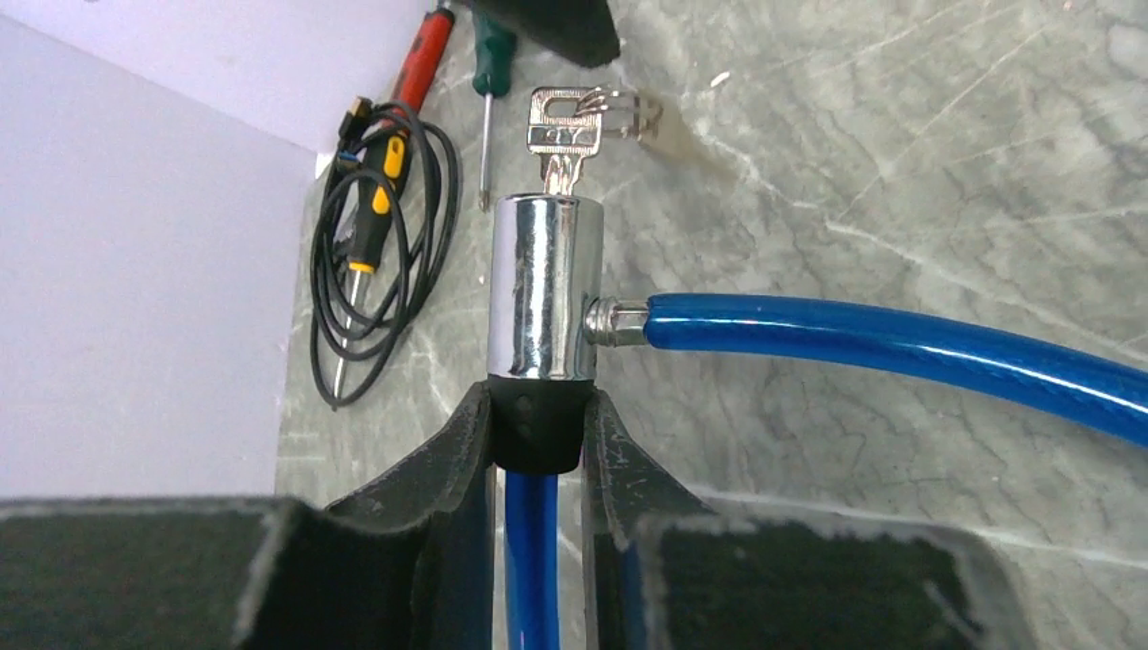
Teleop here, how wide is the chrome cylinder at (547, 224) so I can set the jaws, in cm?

2.3 centimetres.

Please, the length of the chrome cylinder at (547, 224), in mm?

38 millimetres.

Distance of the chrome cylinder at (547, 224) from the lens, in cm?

12.0 centimetres.

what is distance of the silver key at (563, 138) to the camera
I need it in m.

0.129 metres.

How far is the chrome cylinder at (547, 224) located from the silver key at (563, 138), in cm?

2.3 centimetres.

